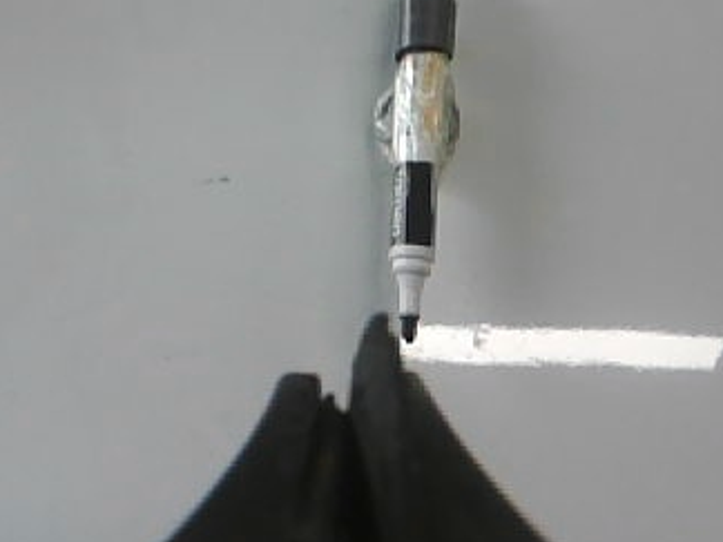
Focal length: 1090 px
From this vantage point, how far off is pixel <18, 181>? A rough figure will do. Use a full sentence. The scene depth at pixel <18, 181> is 376 mm.
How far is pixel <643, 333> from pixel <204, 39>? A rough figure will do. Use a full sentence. Pixel <643, 333> and pixel <204, 39> are 186 mm apart.
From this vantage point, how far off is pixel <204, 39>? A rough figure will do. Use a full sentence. Pixel <204, 39> is at a depth of 387 mm.
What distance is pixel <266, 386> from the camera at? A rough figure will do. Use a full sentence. The camera is separated from pixel <266, 386> by 370 mm.
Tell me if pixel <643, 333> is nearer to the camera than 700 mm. yes
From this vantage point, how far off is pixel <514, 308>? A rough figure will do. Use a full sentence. The camera sees pixel <514, 308> at a depth of 378 mm.
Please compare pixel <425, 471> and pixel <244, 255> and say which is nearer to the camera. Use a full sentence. Pixel <425, 471> and pixel <244, 255> differ in depth, and the closer of them is pixel <425, 471>.
